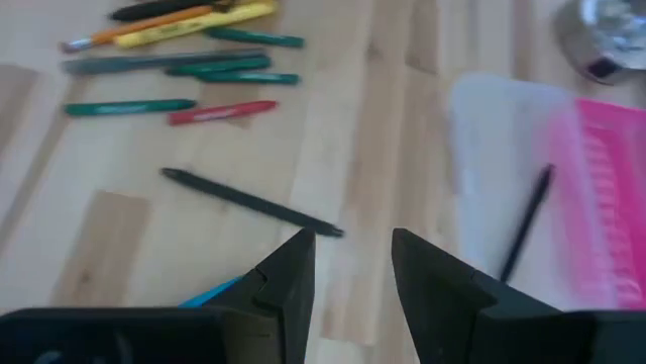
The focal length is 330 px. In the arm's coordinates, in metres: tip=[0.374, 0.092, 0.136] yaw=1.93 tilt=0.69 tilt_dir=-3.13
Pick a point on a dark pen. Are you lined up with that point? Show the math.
Dark pen: pixel (526, 224)
Spot straight below the gripper: (285, 261)
Error right in the picture ≈ 0.232 m
Error up in the picture ≈ 0.039 m
Picture right, in the arm's axes = (cos(yaw), sin(yaw)) = (cos(1.93), sin(1.93)) = (-0.352, 0.936)
Picture up, in the arm's axes = (-sin(yaw), cos(yaw)) = (-0.936, -0.352)
Move = error right × picture right + error up × picture up = 0.232 × (-0.352, 0.936) + 0.039 × (-0.936, -0.352) = (-0.118, 0.203) m
New position = tip + move = (0.374, 0.092) + (-0.118, 0.203) = (0.256, 0.295) m
Distance to move = √((-0.118)² + 0.203²) = 0.235 m
Lined up (within 0.02 m)? 0.235 ≥ 0.02, so no
